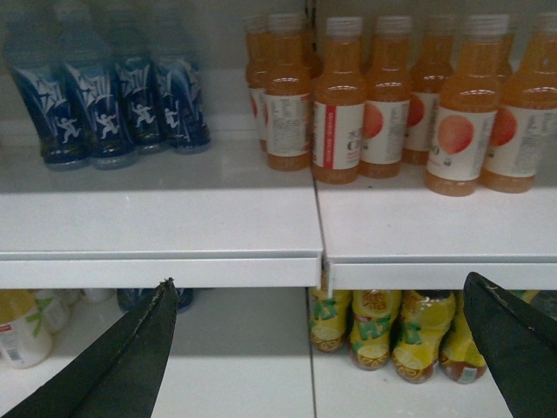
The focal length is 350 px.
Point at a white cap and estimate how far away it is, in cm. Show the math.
Position in the image: (339, 26)
Edge pixels: (326, 26), (362, 26)
Apparent span = 362 − 326 = 36 px
Physical span ≈ 3.9 cm
Distance = focal length × physical span / apparent span = 350 × 3.9 / 36 = 37.9 cm
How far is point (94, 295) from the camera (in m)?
0.67
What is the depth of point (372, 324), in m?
0.49
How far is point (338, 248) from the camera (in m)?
0.35
